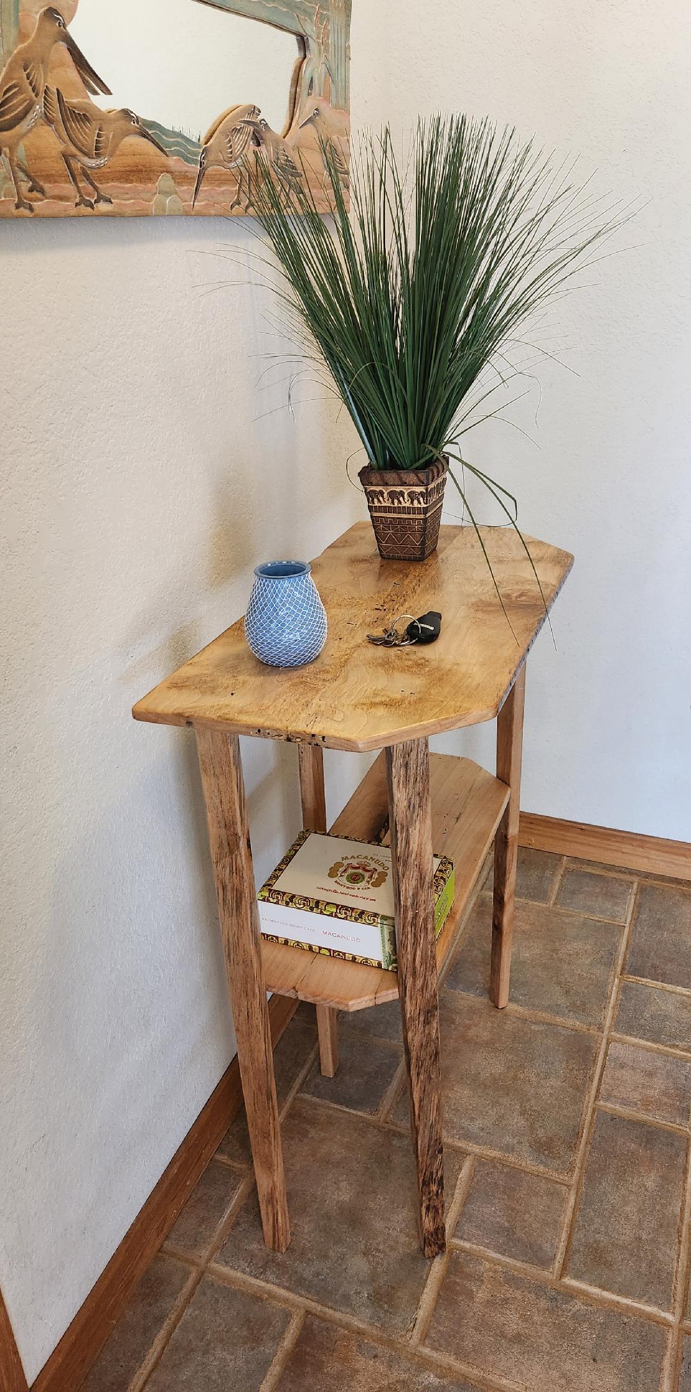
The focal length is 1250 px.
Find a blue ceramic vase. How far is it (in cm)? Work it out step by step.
Position in the image: (285, 614)
Edge pixels: (281, 561), (288, 665)
Size in pixels = sqrt((288 - 281)**2 + (665 - 561)**2) = 104 px
Real size ~ 12.5 cm
Distance = focal length * real size / size in pixels = 1250 * 12.5 / 104 = 150.2 cm
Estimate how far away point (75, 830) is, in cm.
154.2
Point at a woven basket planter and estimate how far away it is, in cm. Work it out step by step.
Position in the image: (405, 510)
Edge pixels: (405, 470), (406, 560)
Size in pixels = sqrt((406 - 405)**2 + (560 - 470)**2) = 90 px
Real size ~ 12.9 cm
Distance = focal length * real size / size in pixels = 1250 * 12.9 / 90 = 179.2 cm
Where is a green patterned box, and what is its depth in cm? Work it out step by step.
Position in the image: (341, 900)
Edge pixels: (258, 896), (452, 902)
Size in pixels = sqrt((452 - 258)**2 + (902 - 896)**2) = 194 px
Real size ~ 26.6 cm
Distance = focal length * real size / size in pixels = 1250 * 26.6 / 194 = 171.4 cm
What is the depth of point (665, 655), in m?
2.428
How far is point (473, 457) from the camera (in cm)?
242.8
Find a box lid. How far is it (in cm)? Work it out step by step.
Position in the image: (341, 877)
Edge pixels: (270, 876), (445, 881)
Size in pixels = sqrt((445 - 270)**2 + (881 - 876)**2) = 175 px
Real size ~ 24.4 cm
Distance = focal length * real size / size in pixels = 1250 * 24.4 / 175 = 174.3 cm
